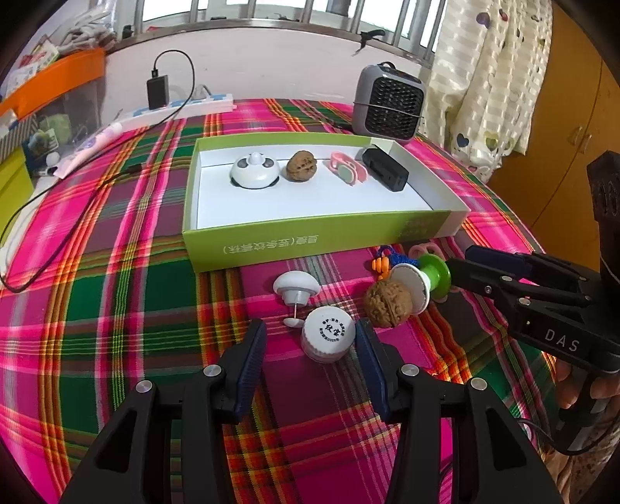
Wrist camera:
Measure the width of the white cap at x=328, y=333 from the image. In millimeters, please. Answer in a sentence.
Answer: The physical width of the white cap at x=328, y=333 comes out to 26mm.
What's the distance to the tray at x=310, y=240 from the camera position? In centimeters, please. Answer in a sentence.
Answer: The tray at x=310, y=240 sits 15.1cm from the camera.
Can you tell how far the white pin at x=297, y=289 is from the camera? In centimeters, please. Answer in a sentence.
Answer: From the viewpoint of this photo, the white pin at x=297, y=289 is 12.7cm away.
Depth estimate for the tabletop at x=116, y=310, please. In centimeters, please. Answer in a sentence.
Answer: The z-distance from the camera to the tabletop at x=116, y=310 is 11.5cm.
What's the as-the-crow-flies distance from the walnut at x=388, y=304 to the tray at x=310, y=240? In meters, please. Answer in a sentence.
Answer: A straight line from the walnut at x=388, y=304 to the tray at x=310, y=240 would be 0.062m long.
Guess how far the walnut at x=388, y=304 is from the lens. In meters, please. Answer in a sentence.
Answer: The camera sees the walnut at x=388, y=304 at a depth of 0.126m.
